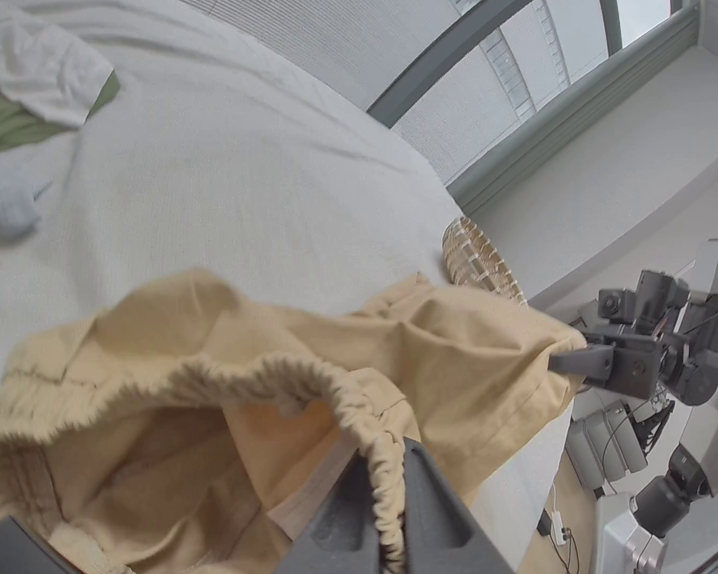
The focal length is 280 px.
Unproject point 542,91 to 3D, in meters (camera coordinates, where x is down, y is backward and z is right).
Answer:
(-1.226, -1.259, 1.093)

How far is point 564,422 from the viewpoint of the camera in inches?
23.54

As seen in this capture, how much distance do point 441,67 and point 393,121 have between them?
1.162 ft

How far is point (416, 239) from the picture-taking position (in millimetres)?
525

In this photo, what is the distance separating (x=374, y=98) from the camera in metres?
1.244

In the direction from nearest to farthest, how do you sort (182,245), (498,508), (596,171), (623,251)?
(182,245), (498,508), (596,171), (623,251)

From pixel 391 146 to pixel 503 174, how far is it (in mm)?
1113

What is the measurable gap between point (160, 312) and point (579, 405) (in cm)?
287.8

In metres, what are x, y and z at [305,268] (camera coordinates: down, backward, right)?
(-0.019, -0.275, -0.054)

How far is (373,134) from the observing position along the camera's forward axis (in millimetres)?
879

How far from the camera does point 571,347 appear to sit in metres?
0.175

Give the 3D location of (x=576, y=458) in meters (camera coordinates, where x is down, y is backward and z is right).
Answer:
(1.420, -1.605, 1.773)

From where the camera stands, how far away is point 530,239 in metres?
1.706

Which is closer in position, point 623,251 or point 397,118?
point 397,118

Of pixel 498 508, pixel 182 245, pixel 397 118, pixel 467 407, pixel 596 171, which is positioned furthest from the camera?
pixel 596 171

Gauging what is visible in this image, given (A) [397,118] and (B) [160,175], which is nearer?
(B) [160,175]

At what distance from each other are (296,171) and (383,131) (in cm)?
87.0

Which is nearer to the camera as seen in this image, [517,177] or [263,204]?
[263,204]

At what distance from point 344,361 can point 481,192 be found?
192.7 centimetres

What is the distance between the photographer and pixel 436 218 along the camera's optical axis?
74.1 centimetres

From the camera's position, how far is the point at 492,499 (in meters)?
0.241

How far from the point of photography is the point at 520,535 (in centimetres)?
22.7

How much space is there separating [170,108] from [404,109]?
1.248m
